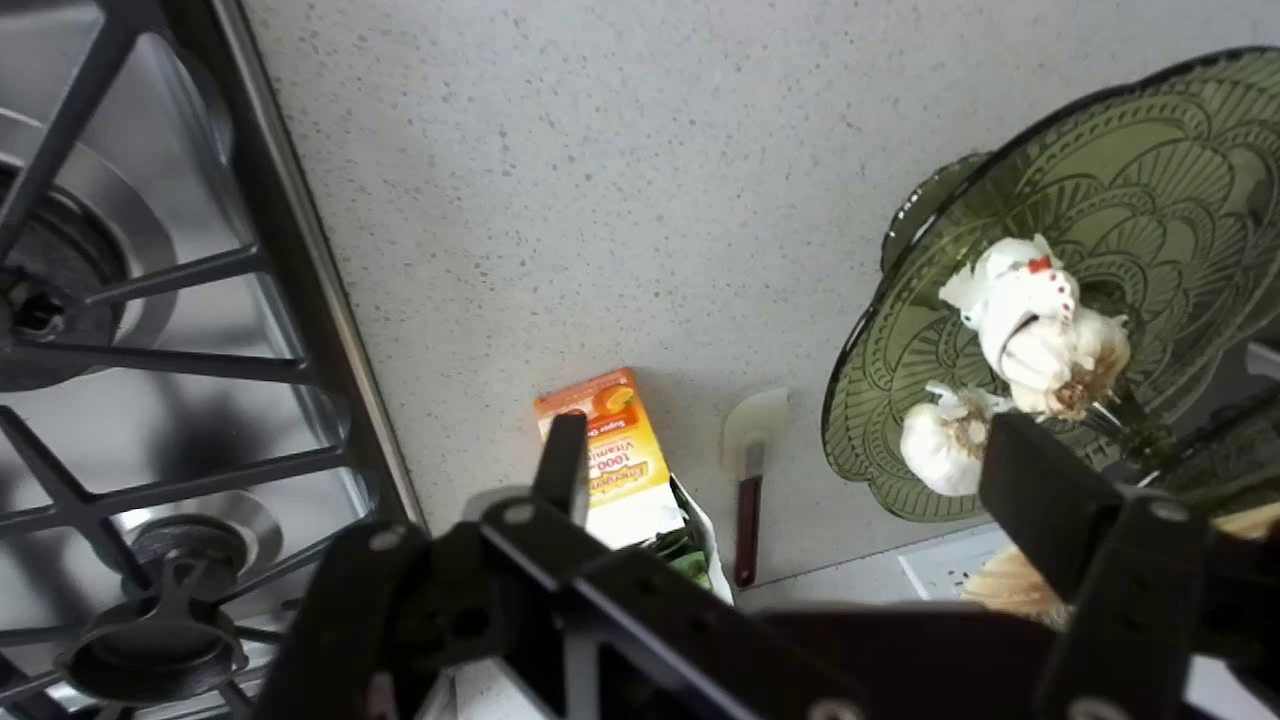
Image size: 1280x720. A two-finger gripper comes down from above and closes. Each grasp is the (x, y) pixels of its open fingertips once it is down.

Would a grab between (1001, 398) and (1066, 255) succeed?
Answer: Yes

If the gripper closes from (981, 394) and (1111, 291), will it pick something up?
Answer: Yes

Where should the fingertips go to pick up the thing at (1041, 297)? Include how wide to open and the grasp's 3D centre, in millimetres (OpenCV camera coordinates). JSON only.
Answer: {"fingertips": [[981, 364], [1118, 296]], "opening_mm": 71, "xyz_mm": [186, -15, 337]}

